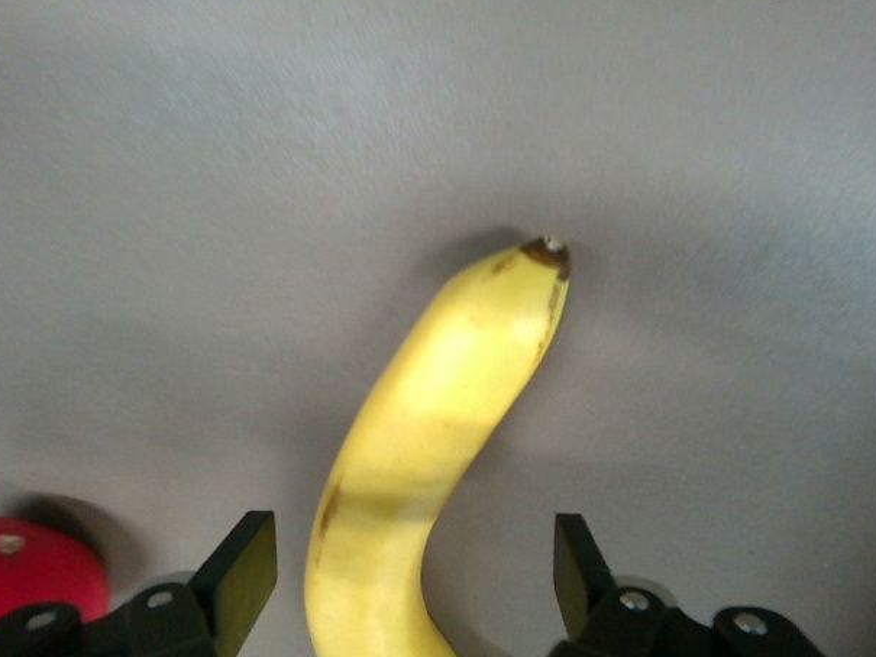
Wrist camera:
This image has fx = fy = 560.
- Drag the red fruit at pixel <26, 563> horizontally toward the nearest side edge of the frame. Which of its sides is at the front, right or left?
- left
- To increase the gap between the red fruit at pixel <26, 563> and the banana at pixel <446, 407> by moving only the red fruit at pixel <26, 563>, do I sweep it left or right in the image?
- left
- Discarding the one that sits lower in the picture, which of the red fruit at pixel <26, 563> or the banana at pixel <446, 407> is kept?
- the banana
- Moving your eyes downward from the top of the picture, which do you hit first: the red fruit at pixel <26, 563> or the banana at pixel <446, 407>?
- the banana
